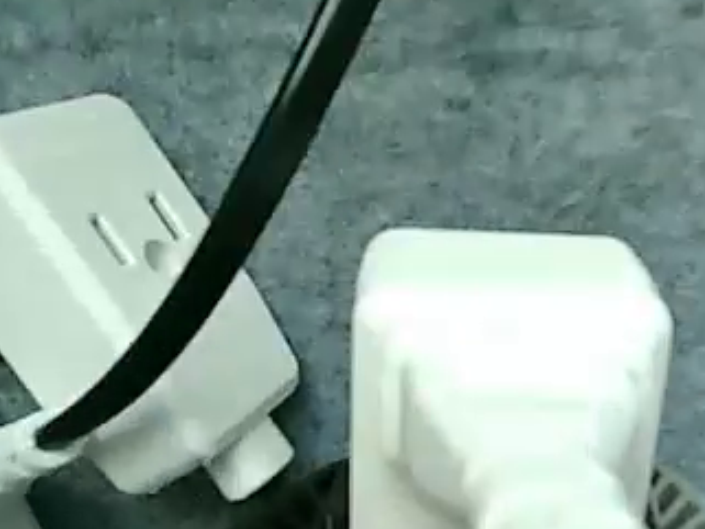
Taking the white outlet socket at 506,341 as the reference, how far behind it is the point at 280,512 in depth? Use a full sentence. The camera's distance to the point at 280,512 is greater than its distance to the white outlet socket at 506,341 by 1.0 inches.
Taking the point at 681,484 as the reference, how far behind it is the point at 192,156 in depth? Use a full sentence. The camera's distance to the point at 192,156 is greater than its distance to the point at 681,484 by 1.1 inches.
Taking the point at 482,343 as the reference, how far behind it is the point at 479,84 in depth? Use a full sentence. The camera's distance to the point at 479,84 is greater than its distance to the point at 482,343 by 1.6 inches.
